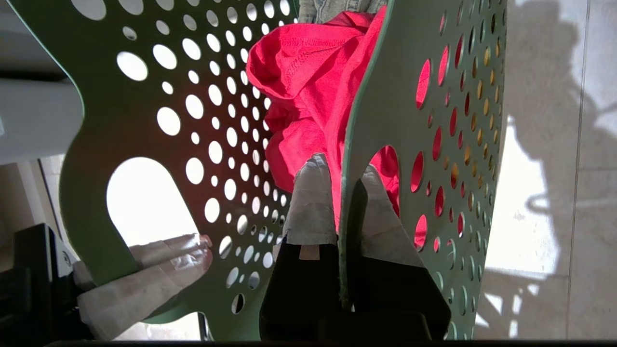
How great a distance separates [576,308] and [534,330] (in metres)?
0.083

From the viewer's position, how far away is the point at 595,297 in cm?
54.1

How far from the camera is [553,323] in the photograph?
570 millimetres

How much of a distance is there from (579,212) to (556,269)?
0.111 m

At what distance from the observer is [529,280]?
58.4 centimetres

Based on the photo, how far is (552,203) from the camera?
0.551 meters

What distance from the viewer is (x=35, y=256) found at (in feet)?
0.527

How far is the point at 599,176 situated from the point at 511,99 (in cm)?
19.1

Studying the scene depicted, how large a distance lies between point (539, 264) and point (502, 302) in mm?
102

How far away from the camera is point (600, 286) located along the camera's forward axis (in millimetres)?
536

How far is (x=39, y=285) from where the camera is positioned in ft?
0.513

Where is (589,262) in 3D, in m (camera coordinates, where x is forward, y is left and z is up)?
(0.540, -0.490, -0.157)

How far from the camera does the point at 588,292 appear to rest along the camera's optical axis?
1.786ft

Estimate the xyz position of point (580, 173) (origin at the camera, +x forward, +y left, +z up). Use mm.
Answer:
(529, -465, 1)

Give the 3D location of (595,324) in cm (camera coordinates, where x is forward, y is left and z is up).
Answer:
(54.4, -50.2, -26.6)

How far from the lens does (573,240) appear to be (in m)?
0.547

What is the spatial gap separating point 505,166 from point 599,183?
0.141 m

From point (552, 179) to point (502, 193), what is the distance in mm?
82
